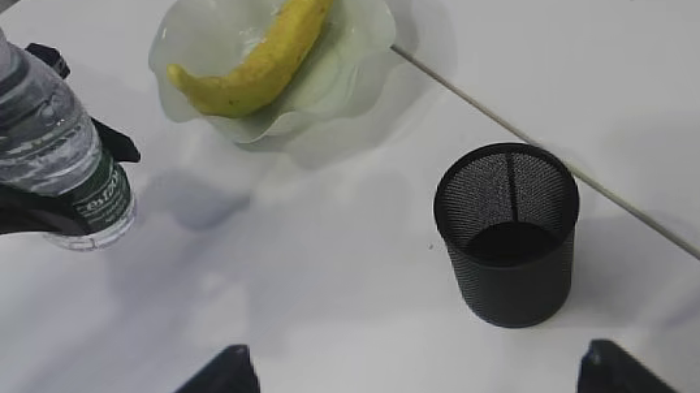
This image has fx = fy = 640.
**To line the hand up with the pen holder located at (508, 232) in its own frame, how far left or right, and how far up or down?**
right 74 mm and down 121 mm

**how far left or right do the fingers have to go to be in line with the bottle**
left 188 mm

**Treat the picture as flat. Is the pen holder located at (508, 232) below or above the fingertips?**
above

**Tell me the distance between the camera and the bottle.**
350 mm

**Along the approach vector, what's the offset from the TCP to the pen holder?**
317 mm

